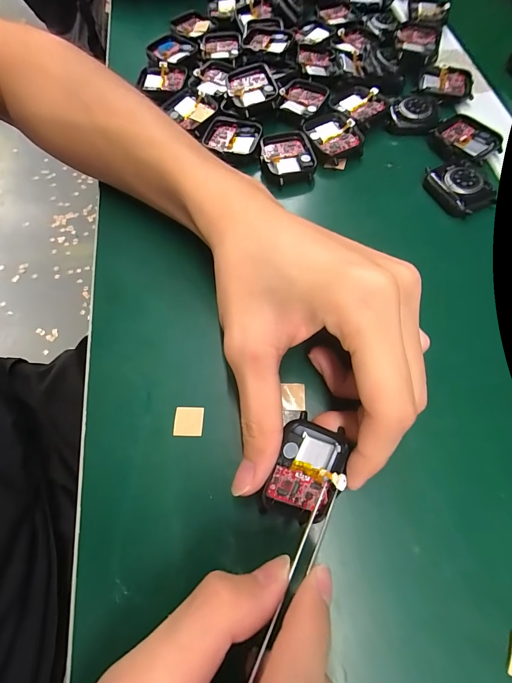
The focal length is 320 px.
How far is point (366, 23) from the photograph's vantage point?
303 mm

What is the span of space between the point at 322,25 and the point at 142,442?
0.40m

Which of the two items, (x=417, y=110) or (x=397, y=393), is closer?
(x=397, y=393)

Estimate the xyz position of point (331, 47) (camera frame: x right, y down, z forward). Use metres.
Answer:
(0.069, -0.270, 0.290)

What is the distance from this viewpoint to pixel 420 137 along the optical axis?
251 mm

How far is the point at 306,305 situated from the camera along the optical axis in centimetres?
13.0

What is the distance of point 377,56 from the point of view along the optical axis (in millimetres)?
264

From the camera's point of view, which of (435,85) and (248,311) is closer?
(248,311)

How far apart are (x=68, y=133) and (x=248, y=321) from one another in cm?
19.1

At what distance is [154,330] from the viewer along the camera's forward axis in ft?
0.64

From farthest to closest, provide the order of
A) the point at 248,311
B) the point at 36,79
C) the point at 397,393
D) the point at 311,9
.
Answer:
the point at 311,9, the point at 36,79, the point at 248,311, the point at 397,393

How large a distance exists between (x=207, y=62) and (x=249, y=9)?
89 millimetres

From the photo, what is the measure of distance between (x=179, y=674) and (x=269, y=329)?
118 mm

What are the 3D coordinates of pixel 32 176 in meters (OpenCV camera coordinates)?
(-0.949, -0.702, 1.344)

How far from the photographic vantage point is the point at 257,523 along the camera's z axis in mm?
158

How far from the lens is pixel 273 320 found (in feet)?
0.45

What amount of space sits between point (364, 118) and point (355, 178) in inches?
2.00

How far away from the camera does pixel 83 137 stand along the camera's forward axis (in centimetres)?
20.5

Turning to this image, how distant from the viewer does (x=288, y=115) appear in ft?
0.84

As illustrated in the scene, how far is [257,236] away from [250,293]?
0.03 metres

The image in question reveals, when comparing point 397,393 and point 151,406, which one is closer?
point 397,393

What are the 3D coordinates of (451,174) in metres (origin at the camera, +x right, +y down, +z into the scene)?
(0.139, -0.118, 0.224)

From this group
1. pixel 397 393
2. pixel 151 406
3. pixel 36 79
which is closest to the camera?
pixel 397 393
